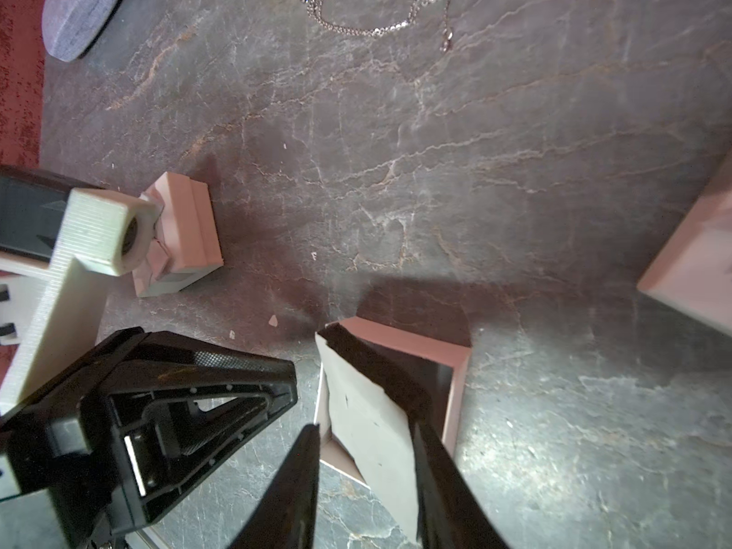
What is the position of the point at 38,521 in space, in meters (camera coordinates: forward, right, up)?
(0.106, -0.113, -0.079)

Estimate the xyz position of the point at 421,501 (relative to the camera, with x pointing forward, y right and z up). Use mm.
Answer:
(88, 16, -60)

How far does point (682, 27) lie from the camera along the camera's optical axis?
123mm

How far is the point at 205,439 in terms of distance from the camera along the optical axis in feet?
0.516

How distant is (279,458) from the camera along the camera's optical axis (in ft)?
0.760

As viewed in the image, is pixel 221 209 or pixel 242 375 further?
pixel 221 209

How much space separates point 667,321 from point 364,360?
12.6cm

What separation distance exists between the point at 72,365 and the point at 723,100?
0.964ft

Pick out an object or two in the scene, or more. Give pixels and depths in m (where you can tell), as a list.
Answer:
- white insert card [366, 408]: 0.131 m
- necklace [370, 28]
- pink foam block [187, 223]: 0.238 m

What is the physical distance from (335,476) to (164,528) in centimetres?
23.0

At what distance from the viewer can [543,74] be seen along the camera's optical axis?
0.482ft

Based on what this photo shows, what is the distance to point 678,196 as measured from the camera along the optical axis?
0.125 m

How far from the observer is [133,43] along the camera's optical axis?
32.3 cm

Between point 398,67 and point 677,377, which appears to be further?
point 398,67

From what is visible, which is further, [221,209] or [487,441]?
[221,209]

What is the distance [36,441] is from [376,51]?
0.771 feet

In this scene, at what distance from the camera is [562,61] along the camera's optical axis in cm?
14.3

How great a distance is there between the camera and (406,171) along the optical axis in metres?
0.181
